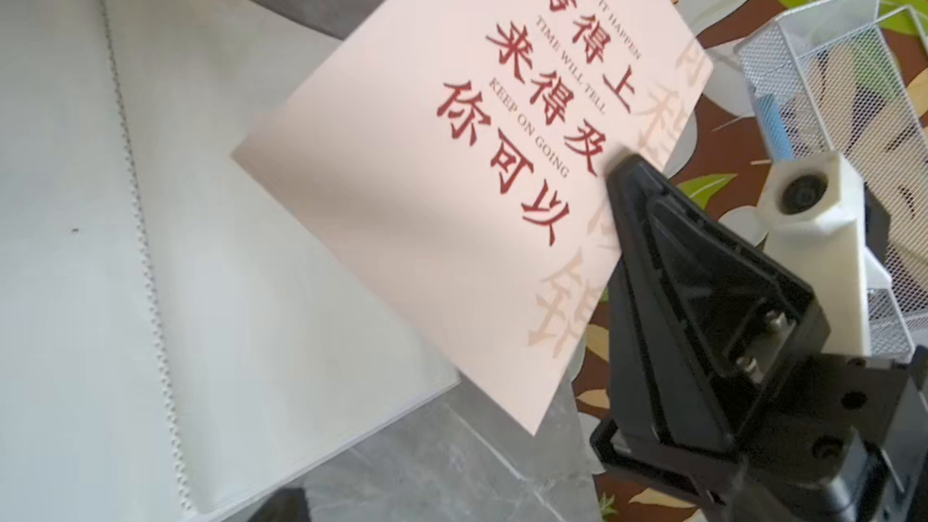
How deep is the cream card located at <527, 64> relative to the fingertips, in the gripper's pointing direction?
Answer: ~9.1 cm
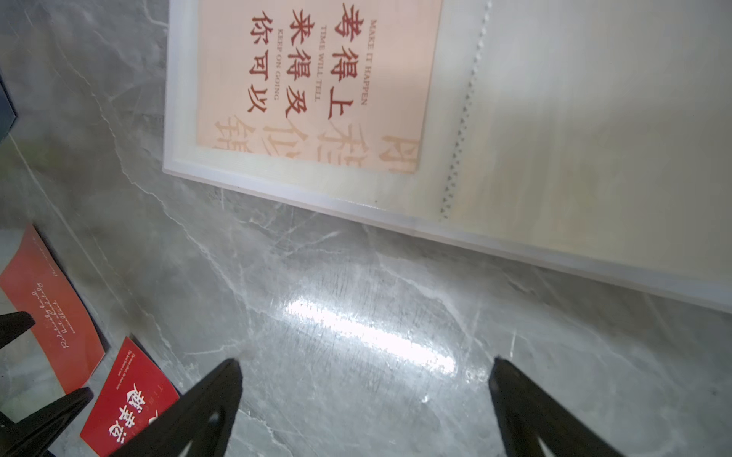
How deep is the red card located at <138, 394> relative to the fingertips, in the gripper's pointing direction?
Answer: ~7.5 cm
